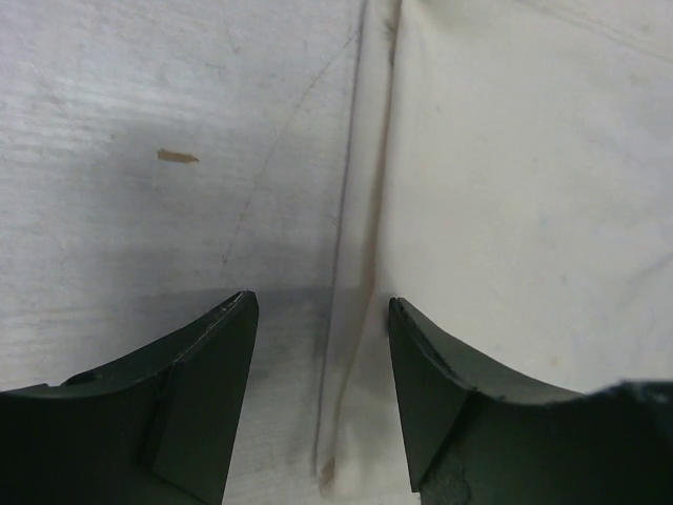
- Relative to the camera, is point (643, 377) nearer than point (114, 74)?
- No.
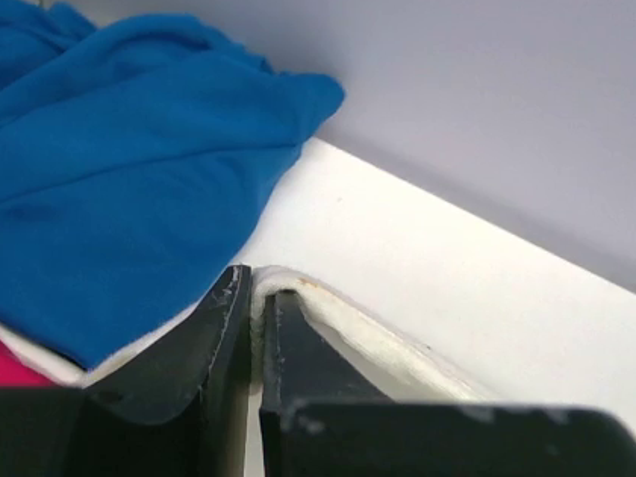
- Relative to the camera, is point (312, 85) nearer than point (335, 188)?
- Yes.
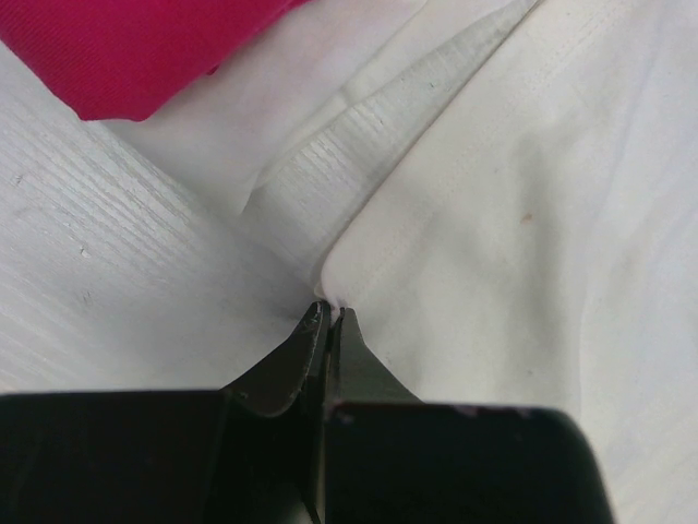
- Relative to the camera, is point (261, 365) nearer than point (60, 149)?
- Yes.
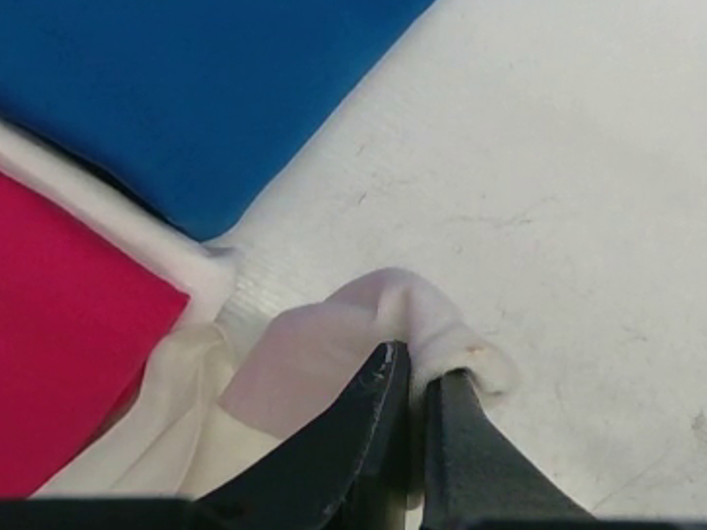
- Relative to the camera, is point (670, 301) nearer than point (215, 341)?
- No.
